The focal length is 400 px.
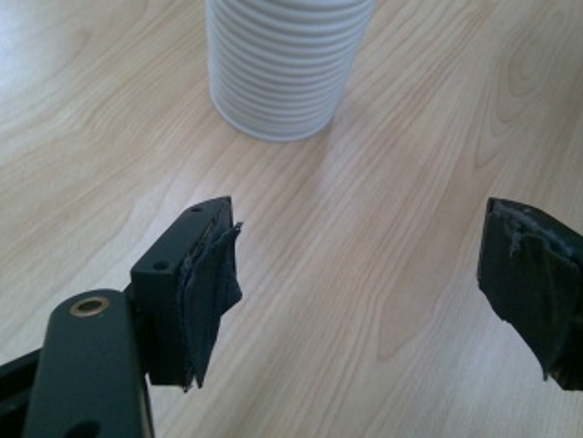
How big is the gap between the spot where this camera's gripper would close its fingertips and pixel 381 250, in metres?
0.088

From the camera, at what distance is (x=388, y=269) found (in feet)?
0.621

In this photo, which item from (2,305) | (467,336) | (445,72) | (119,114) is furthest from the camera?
(445,72)

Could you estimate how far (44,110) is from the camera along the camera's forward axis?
0.655 feet

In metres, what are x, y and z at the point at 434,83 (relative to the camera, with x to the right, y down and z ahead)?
(0.093, -0.088, 0.250)

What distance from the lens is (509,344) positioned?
0.181 meters

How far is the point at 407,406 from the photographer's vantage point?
16.3 centimetres

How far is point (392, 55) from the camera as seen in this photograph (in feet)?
0.837

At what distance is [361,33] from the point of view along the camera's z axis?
16.9cm

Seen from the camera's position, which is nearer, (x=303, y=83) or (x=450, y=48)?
(x=303, y=83)

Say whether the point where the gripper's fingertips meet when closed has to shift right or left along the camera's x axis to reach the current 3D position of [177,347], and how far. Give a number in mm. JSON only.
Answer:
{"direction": "left", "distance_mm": 38}

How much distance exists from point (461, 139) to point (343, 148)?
3.03 inches

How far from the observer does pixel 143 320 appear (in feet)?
0.233

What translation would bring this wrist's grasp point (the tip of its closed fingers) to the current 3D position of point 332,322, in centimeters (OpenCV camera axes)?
(0.1, 4.4, 6.4)

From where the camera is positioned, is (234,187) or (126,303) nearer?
(126,303)

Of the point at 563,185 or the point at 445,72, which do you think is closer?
the point at 563,185

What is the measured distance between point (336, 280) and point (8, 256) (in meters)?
0.137

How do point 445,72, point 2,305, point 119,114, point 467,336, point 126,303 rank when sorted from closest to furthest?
1. point 126,303
2. point 2,305
3. point 467,336
4. point 119,114
5. point 445,72

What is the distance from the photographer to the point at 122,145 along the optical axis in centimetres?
19.7

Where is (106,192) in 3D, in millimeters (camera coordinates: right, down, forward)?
(-84, -12, 186)

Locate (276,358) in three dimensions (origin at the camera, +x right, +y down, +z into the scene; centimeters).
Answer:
(-0.6, 5.8, 16.4)

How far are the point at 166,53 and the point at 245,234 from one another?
0.118m

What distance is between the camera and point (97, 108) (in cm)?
20.4

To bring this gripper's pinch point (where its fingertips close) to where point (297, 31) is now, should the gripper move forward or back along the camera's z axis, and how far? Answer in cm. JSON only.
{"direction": "forward", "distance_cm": 3.9}

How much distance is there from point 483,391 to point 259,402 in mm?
99

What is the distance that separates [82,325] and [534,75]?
1.033 feet

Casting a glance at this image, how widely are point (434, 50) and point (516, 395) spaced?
216 mm
